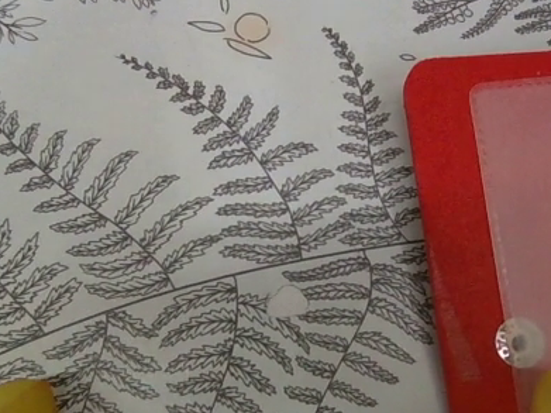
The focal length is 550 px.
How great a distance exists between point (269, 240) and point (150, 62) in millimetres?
45

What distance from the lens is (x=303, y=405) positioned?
99 millimetres

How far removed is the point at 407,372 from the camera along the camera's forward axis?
0.329 ft

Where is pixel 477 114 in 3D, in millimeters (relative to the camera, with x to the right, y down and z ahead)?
(39, -18, 106)

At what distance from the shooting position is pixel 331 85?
0.374 ft

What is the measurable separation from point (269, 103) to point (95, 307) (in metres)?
0.05

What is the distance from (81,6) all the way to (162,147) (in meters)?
0.04

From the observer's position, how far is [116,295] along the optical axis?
0.338 ft

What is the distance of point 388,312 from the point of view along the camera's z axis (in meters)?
0.10

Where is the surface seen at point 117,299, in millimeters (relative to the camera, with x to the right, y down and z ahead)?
(-29, 17, 103)

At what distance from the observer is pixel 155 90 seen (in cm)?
11.3

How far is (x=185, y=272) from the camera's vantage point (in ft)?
0.34

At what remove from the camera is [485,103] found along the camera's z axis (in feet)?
0.35

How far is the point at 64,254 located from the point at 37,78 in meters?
0.04

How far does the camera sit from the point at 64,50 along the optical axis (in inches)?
4.53

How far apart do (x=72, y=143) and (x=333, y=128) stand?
0.172 feet

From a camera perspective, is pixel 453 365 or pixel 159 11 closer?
pixel 453 365

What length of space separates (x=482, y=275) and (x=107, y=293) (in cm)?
7.0

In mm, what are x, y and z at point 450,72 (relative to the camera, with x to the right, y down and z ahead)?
(34, -26, 107)
